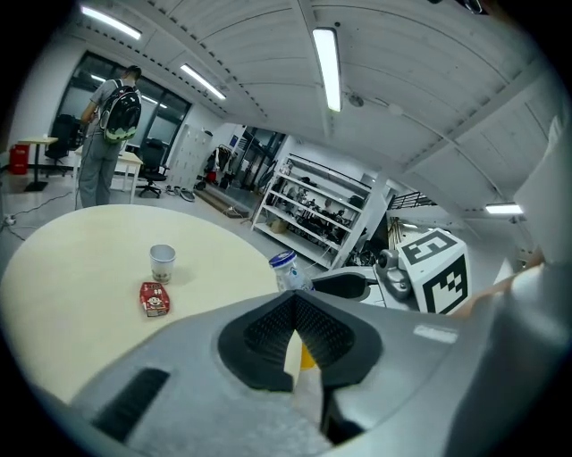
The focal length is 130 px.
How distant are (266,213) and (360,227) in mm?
2341

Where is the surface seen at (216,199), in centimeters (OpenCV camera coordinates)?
(-223.9, -81.7, 369.0)

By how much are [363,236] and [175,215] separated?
5439mm

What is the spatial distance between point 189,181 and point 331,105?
4.55 m

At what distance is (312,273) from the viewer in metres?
2.42

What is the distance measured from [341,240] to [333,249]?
1.000ft

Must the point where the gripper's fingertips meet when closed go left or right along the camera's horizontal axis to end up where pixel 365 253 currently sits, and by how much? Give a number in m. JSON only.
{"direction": "right", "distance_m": 1.494}

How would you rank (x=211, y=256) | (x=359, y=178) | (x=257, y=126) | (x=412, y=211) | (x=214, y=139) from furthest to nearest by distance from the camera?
(x=359, y=178), (x=412, y=211), (x=214, y=139), (x=257, y=126), (x=211, y=256)

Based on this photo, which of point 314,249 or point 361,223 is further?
point 314,249

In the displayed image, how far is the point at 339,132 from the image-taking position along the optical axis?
2.68 metres

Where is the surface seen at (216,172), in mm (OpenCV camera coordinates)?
(-3046, -2199, 4864)

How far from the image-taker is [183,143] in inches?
116.72

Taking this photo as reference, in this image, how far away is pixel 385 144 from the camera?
85.65 inches

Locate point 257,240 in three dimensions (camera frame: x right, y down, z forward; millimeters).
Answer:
(-701, 284, 2726)

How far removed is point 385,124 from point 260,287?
2.87 metres

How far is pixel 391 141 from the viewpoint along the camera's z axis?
199.7 centimetres

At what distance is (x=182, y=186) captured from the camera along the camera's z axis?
11.817 feet

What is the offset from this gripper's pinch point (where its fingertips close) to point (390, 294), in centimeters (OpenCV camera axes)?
(9.8, 2.0, 0.8)

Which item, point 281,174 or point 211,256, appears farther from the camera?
point 281,174

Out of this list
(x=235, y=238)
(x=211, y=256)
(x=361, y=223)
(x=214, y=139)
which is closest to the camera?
(x=211, y=256)

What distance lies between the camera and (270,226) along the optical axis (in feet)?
10.90

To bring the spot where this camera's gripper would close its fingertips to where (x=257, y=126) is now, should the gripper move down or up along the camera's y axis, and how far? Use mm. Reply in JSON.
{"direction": "up", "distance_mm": 3239}

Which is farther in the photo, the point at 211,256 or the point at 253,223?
the point at 253,223

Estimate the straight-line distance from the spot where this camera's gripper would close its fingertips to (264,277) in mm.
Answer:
462

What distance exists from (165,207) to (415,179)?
17.438 feet

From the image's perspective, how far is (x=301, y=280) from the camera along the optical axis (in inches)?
5.80

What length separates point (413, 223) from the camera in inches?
216.98
